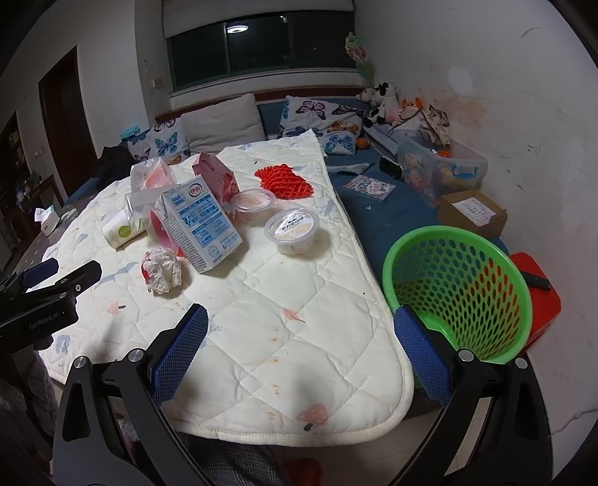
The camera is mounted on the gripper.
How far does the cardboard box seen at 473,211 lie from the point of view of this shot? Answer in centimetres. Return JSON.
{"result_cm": 74.5}
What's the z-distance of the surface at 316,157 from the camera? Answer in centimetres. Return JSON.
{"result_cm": 51.5}
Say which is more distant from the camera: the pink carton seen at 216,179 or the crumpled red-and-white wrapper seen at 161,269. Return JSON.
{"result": "pink carton"}
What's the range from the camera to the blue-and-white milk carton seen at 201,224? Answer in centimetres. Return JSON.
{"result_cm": 25.3}
